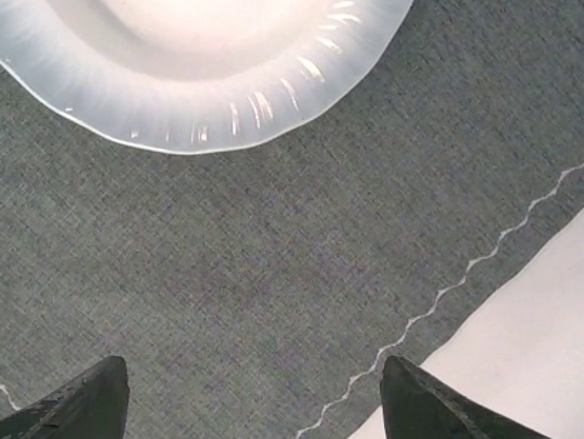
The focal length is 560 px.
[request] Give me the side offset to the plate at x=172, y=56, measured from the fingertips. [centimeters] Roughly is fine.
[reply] Roughly 4 cm left for the plate at x=172, y=56.
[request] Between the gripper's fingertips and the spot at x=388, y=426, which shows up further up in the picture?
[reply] The gripper's fingertips are further up in the picture.
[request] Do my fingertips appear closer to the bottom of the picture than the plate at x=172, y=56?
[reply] Yes.
